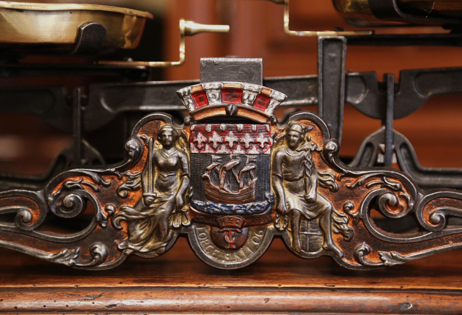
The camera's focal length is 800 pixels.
[INFO] greater camera distance (the spot at pixel column 158, row 102, the heraldic shield): the spot at pixel column 158, row 102
[INFO] depth of the sailing ship emblem: 544 mm
[INFO] 3D distance between the heraldic shield at column 230, row 171 and the crenellated crown at column 228, row 96: 50 mm
